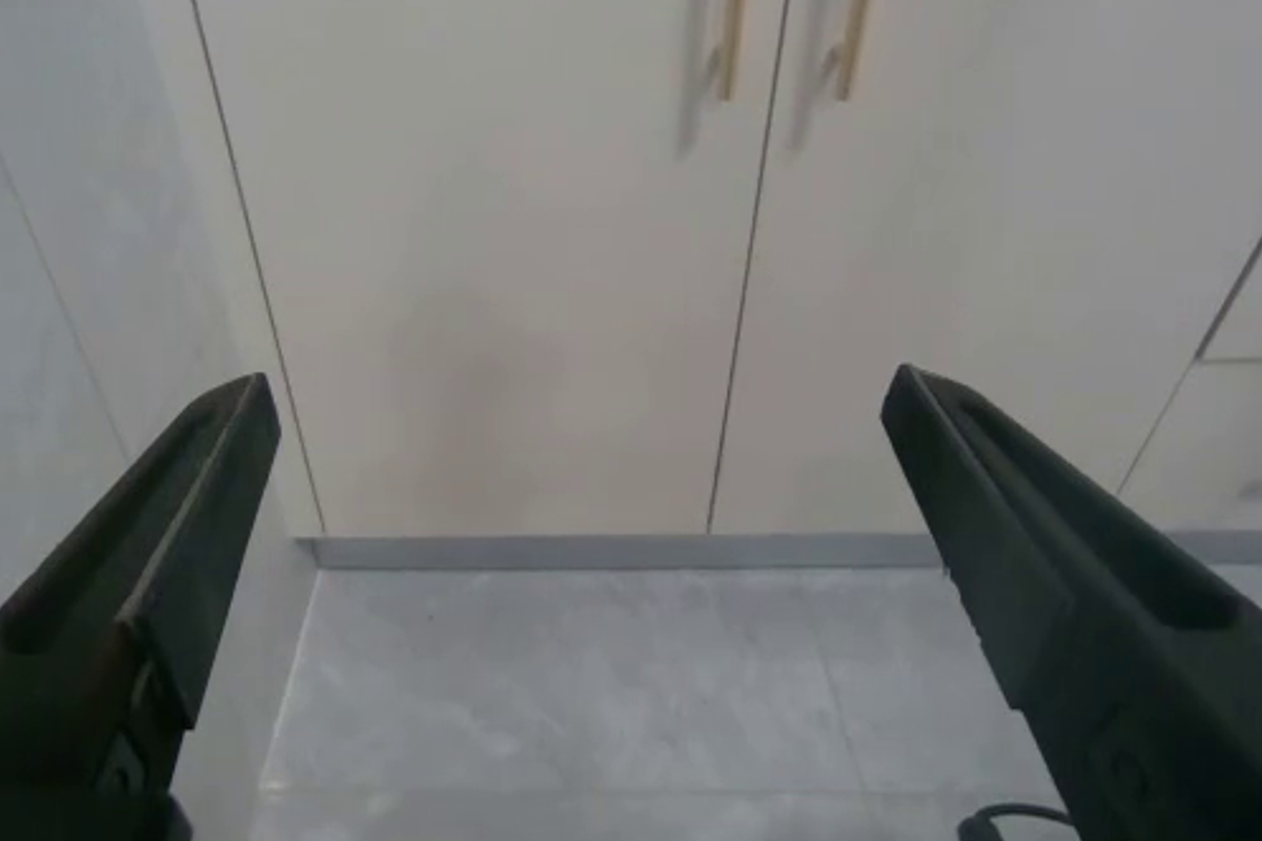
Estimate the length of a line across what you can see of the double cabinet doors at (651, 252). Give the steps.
Real size ~ 79.6 cm
Opposite edges: (257, 252), (1248, 252)
Size in the image = 1248 - 257 = 991 px
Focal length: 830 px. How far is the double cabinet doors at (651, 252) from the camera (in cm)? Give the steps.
Distance = focal length * real size / size in the image = 830 * 79.6 / 991 = 66.7 cm
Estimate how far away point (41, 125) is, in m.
0.463
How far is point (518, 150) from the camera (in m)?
0.603
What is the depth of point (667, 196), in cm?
62.6
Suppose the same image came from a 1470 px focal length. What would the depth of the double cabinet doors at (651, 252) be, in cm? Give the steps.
Distance = focal length * real size / size in the image = 1470 * 79.6 / 991 = 118.1 cm
